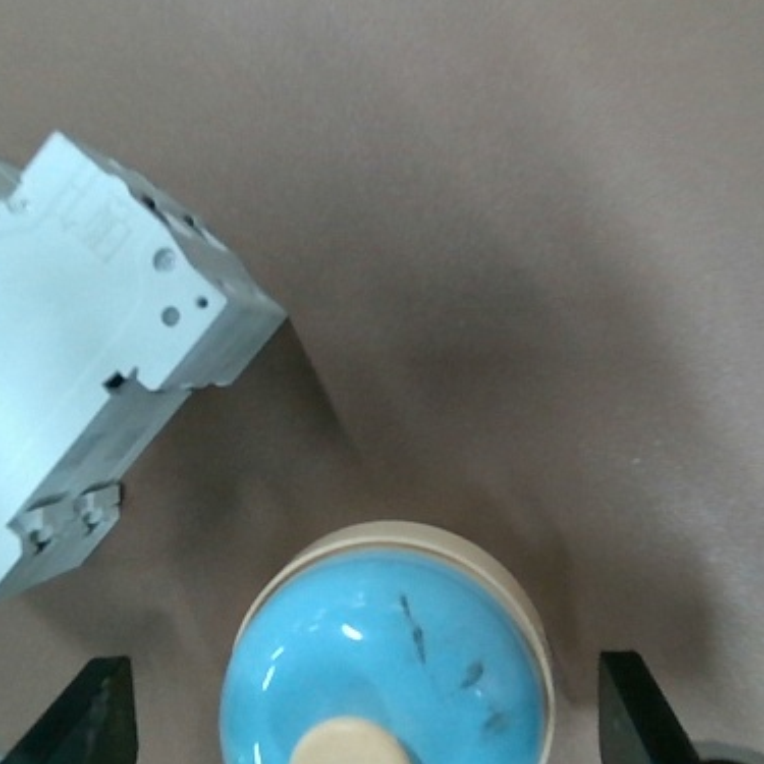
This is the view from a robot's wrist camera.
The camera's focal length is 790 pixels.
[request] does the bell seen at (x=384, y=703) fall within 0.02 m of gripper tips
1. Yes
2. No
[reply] 2
